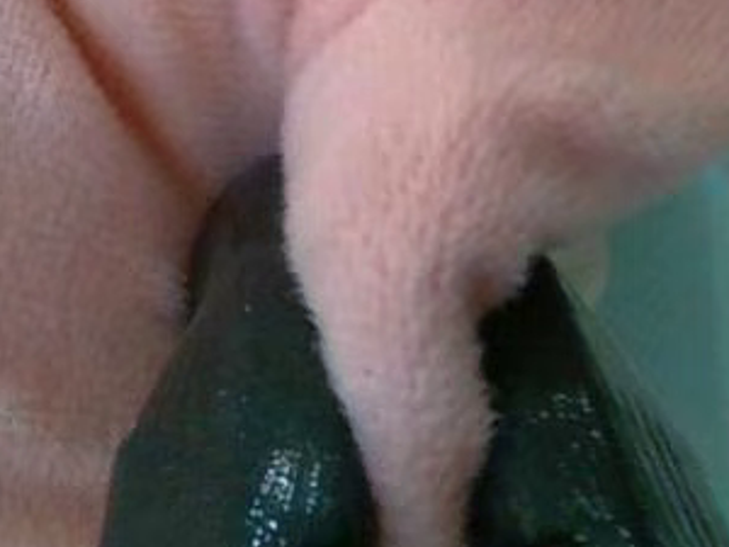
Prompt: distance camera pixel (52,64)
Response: 3.3 in.

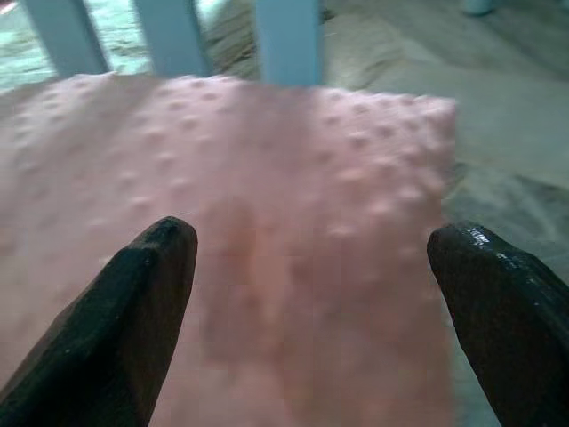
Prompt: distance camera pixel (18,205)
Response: 5.8 in.

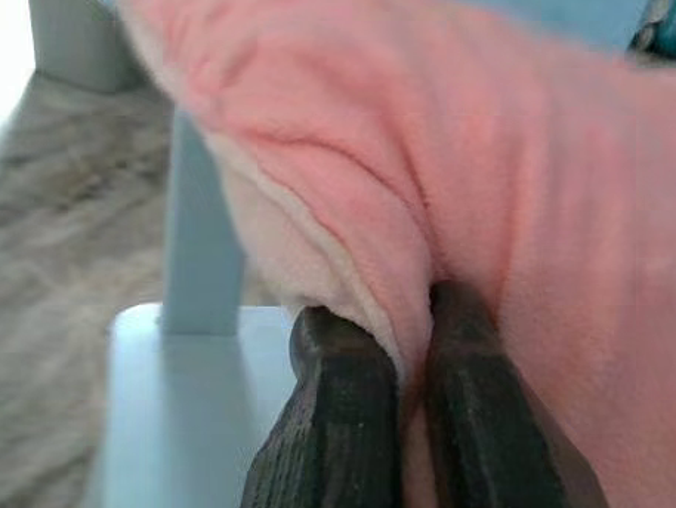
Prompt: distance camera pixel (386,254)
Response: 3.2 in.

